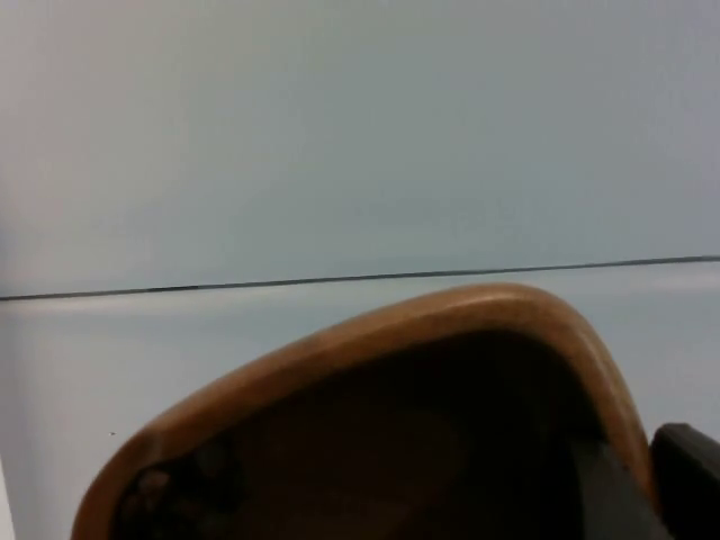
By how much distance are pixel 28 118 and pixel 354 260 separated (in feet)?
0.871

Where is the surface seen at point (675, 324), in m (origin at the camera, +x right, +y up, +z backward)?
(0.262, -0.029, -0.572)

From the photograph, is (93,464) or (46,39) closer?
(46,39)

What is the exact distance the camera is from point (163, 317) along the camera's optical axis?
53.4cm

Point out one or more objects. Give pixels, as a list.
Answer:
- brown cup (450, 315)

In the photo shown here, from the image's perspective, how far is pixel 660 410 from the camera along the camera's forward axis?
0.589 metres

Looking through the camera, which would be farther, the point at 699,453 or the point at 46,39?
the point at 46,39

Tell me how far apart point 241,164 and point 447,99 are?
166 millimetres

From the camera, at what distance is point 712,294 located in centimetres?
56.4

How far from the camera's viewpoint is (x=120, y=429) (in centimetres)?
55.4

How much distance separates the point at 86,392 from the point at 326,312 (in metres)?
0.205

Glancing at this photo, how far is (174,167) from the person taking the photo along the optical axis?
510 millimetres

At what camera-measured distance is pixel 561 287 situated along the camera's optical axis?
1.884 feet

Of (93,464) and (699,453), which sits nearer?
(699,453)

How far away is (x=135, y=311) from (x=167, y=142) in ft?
0.436

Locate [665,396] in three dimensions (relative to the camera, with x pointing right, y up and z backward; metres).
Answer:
(0.260, -0.091, -0.587)

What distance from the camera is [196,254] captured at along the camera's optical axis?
52.8 cm

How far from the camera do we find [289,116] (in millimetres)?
509
